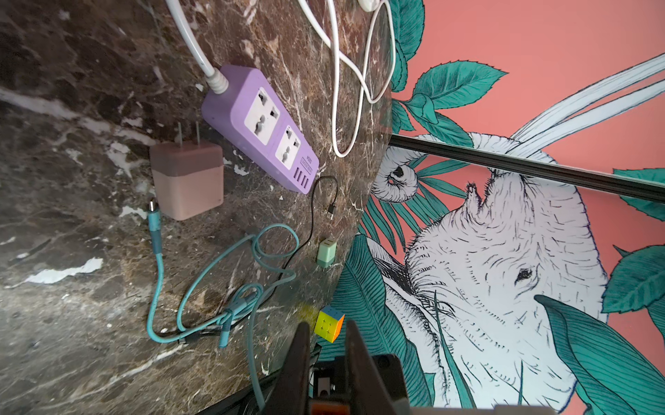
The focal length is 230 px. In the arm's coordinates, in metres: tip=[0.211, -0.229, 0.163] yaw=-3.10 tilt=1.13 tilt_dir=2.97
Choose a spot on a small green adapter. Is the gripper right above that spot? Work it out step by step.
Small green adapter: at (329, 245)
Spot straight below the gripper: (113, 219)
Offset right in the image ≈ 0.258 m
Offset up in the image ≈ -0.267 m
Image right, in the arm's axes = (cos(yaw), sin(yaw)) = (cos(-3.10), sin(-3.10)) = (-0.999, -0.042)
Image up, in the arm's axes = (-sin(yaw), cos(yaw)) = (0.042, -0.999)
Move = offset right * image right + offset up * image up = 0.258 * (-0.999, -0.042) + (-0.267) * (0.042, -0.999) = (-0.269, 0.256) m
New position = tip + move = (0.211, -0.229) + (-0.269, 0.256) = (-0.058, 0.027) m
Length of the move = sqrt((-0.269)^2 + 0.256^2) = 0.371 m
Lined up (within 0.02 m)? 0.371 >= 0.02, so no
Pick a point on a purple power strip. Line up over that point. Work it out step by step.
Purple power strip: at (250, 117)
Spot straight below the gripper: (113, 219)
Offset right in the image ≈ 0.101 m
Offset up in the image ≈ 0.034 m
Image right, in the arm's axes = (cos(yaw), sin(yaw)) = (cos(-3.10), sin(-3.10)) = (-0.999, -0.042)
Image up, in the arm's axes = (-sin(yaw), cos(yaw)) = (0.042, -0.999)
Move = offset right * image right + offset up * image up = 0.101 * (-0.999, -0.042) + 0.034 * (0.042, -0.999) = (-0.099, -0.038) m
New position = tip + move = (0.211, -0.229) + (-0.099, -0.038) = (0.112, -0.267) m
Length of the move = sqrt((-0.099)^2 + (-0.038)^2) = 0.106 m
Lined up before the move (within 0.02 m)? 0.106 >= 0.02, so no
